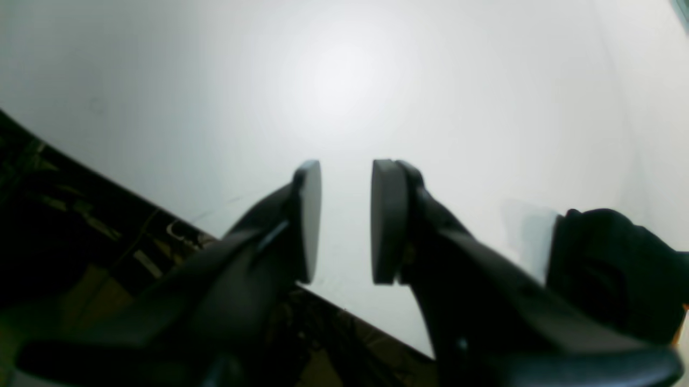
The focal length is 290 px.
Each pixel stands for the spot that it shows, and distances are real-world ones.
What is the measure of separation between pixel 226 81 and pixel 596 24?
0.390 metres

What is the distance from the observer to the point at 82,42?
161mm

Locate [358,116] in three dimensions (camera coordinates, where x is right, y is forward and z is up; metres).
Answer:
(0.006, 0.212, 0.058)

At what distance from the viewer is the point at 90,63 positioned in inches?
6.38

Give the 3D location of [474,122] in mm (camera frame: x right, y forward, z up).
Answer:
(106, 249, 64)

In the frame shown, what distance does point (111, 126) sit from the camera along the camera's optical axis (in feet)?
0.538

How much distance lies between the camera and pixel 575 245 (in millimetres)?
276

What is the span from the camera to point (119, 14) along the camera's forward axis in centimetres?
16.8

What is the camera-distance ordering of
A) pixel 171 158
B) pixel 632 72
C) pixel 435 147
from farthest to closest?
pixel 632 72 > pixel 435 147 > pixel 171 158

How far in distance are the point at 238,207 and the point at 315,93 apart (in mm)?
92

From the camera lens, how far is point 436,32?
0.780 ft

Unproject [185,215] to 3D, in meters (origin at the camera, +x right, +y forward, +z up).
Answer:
(-0.098, 0.173, -0.011)

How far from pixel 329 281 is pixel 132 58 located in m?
0.182

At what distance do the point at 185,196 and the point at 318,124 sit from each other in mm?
95

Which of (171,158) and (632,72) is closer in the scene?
(171,158)

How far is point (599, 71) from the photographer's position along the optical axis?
317 millimetres

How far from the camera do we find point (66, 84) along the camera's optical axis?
0.519 feet

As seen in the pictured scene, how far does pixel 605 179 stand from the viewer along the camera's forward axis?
1.036ft

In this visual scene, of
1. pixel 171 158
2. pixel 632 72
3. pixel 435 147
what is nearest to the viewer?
pixel 171 158

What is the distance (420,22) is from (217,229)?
0.218m

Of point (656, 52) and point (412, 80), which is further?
point (656, 52)

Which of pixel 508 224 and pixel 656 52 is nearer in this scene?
pixel 508 224

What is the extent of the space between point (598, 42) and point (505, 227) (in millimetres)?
246
